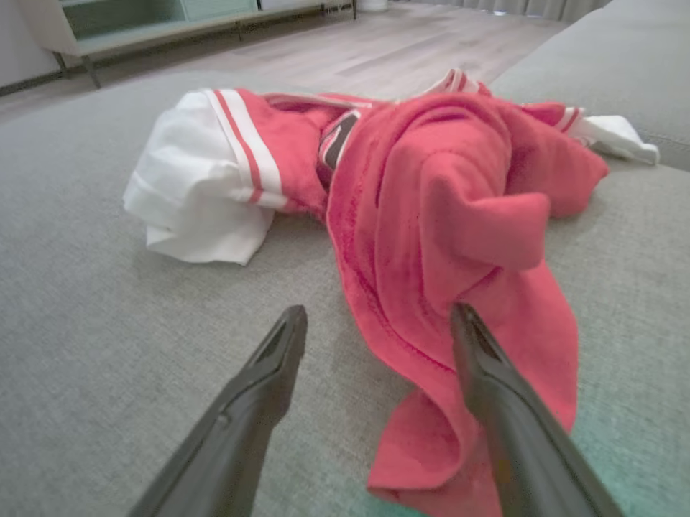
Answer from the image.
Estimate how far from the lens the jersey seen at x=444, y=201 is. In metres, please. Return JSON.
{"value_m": 0.090}

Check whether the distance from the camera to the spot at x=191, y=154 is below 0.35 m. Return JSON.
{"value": true}

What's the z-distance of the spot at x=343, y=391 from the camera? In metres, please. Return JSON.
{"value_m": 0.120}

